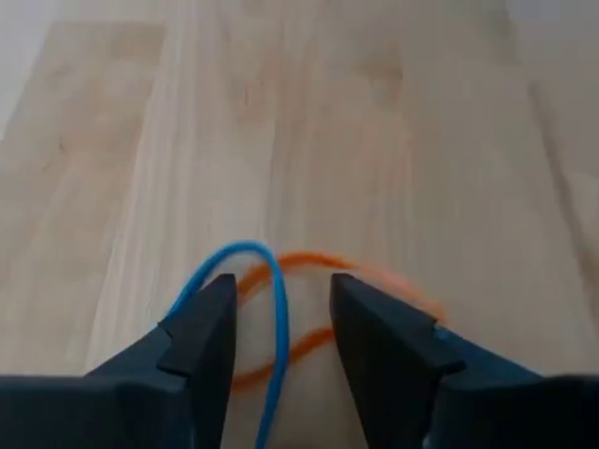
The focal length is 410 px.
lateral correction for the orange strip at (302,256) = right by 0.006 m
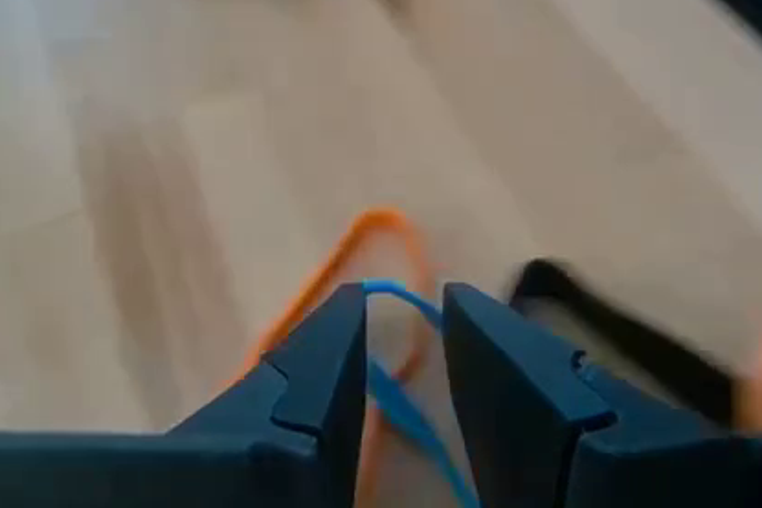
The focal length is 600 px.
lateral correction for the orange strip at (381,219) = left by 0.004 m
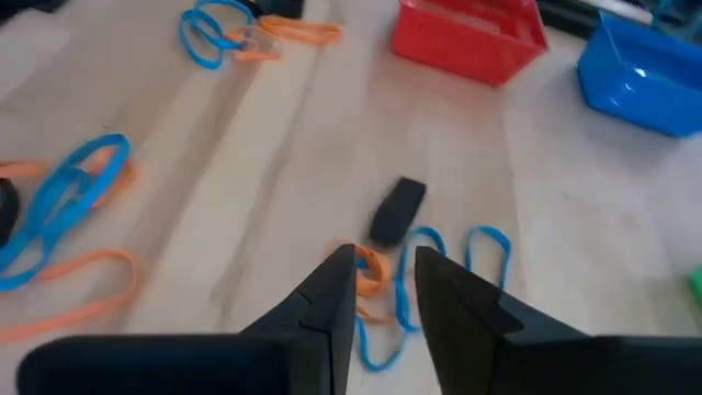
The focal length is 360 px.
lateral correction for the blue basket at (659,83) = right by 0.301 m
